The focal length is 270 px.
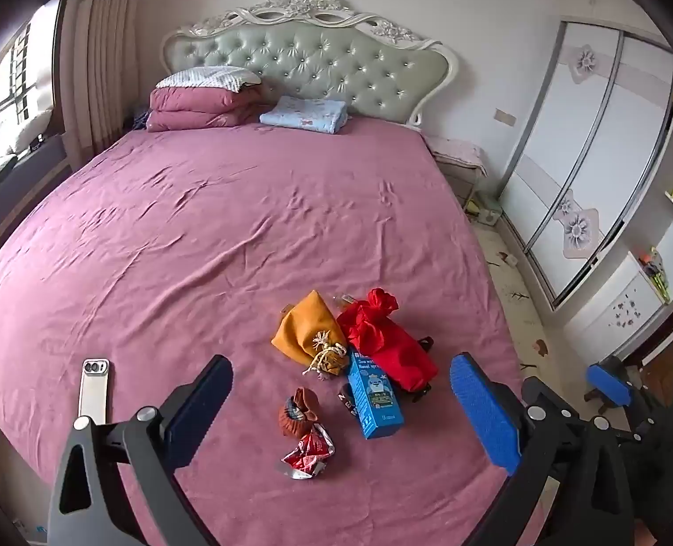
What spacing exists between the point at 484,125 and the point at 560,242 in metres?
1.056

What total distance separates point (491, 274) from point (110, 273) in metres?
1.882

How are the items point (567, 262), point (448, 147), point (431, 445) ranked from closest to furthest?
1. point (431, 445)
2. point (567, 262)
3. point (448, 147)

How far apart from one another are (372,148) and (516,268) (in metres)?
1.342

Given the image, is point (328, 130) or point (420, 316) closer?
point (420, 316)

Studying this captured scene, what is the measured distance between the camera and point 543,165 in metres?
1.414

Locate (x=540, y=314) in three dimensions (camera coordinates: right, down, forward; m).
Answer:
(1.307, 0.258, 1.368)

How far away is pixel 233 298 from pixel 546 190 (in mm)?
1981

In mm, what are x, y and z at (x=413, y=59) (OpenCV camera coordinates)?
(492, -1398, 1310)

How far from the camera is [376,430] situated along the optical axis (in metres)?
0.326

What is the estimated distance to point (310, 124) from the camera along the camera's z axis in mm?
1308

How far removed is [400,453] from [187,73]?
1.948 metres

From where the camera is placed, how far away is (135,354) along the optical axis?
1.285 ft

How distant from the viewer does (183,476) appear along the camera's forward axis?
0.275m

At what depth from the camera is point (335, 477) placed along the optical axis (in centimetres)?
32.1

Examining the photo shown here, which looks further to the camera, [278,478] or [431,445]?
[431,445]

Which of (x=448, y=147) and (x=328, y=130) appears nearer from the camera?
(x=328, y=130)

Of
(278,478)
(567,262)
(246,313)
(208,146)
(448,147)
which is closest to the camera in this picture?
(278,478)

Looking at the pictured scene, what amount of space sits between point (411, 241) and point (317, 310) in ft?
1.368

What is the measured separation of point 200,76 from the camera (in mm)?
1093

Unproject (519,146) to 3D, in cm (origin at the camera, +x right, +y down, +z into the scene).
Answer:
(147.6, -104.1, 165.9)

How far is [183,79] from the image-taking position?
3.524 feet

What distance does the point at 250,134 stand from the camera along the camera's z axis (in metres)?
1.205
